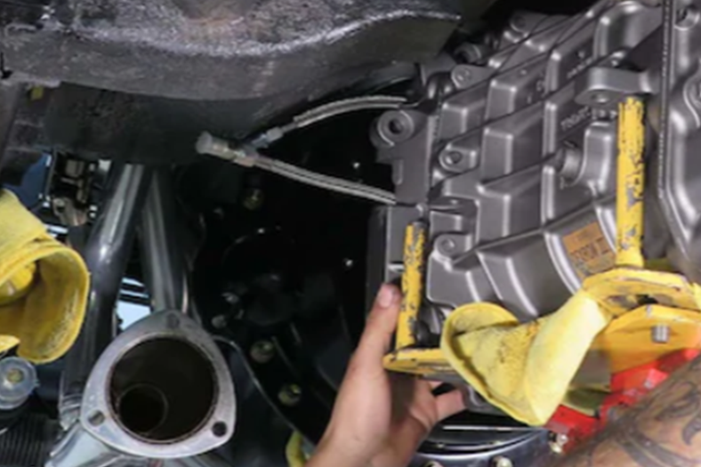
Prompt: Judging by the image, how wide do you think the metal cable near (288, 170) is? Measure in m. Digits only.
Response: 0.01

Prompt: For this image, determine the depth of the metal cable near (288, 170). Measure in m. Digits only.
Response: 1.61

